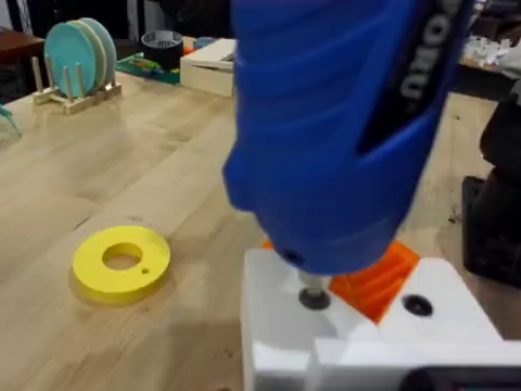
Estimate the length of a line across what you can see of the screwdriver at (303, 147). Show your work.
Physical span ≈ 5.0 cm
Edge pixels: (234, 145), (428, 152)
Span in pixels = sqrt((428 - 234)^2 + (152 - 145)^2) = 194 px
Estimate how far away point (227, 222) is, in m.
0.444
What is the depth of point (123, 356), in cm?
30.5
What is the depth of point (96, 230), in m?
0.420
